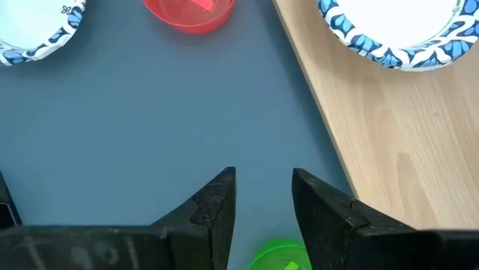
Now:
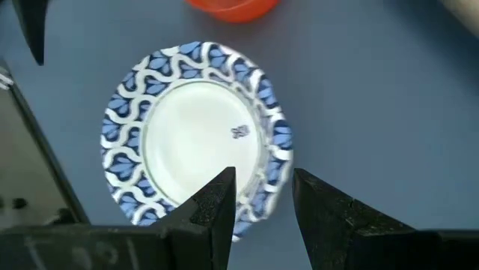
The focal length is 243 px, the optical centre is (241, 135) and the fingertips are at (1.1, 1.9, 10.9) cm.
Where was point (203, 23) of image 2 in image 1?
[164, 31]
